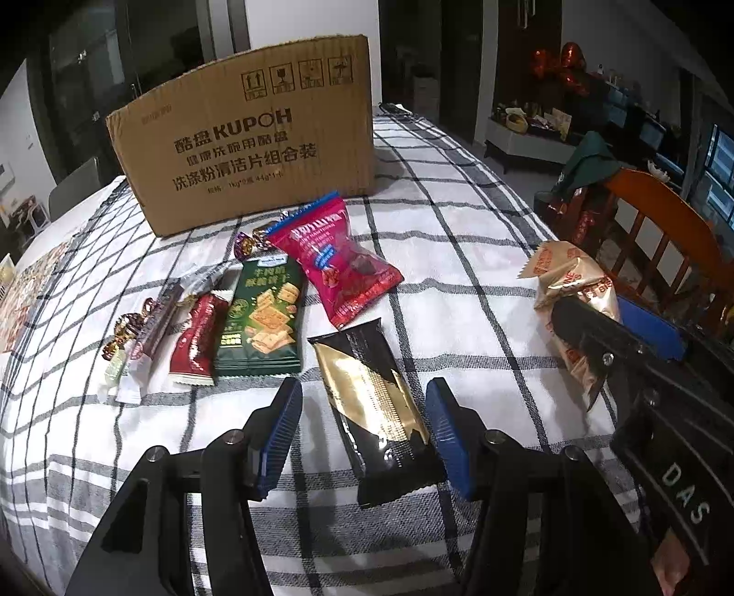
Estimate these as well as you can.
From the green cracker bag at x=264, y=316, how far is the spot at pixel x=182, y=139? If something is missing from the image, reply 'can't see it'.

172 mm

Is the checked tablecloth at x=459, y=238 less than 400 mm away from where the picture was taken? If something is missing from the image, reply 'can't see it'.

Yes

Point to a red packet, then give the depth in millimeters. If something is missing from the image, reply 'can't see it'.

x=196, y=339, 140 mm

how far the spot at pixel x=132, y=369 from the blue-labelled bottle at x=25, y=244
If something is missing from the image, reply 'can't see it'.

can't see it

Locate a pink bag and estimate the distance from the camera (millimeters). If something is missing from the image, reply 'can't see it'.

x=339, y=262, 157 mm

